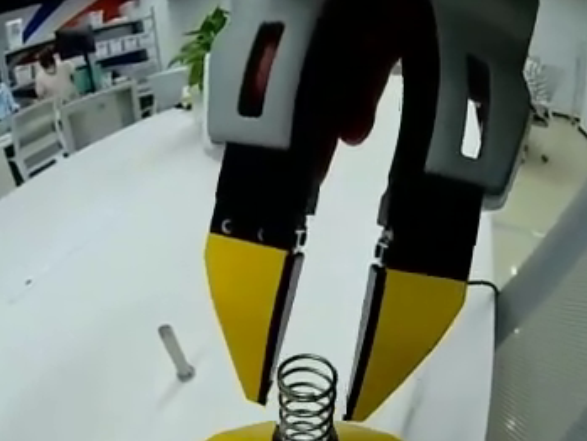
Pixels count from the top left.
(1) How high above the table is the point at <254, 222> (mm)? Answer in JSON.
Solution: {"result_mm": 203}
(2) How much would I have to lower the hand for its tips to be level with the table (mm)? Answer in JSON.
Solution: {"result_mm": 128}
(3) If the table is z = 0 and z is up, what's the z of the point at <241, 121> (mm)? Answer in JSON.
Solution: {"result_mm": 224}
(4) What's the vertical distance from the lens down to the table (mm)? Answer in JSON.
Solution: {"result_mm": 244}
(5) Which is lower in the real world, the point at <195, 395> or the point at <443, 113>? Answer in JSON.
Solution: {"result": "point at <195, 395>"}
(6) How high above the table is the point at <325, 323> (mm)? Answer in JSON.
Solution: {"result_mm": 0}
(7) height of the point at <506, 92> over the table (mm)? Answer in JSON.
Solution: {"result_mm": 231}
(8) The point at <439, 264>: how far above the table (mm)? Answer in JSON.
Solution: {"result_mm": 194}
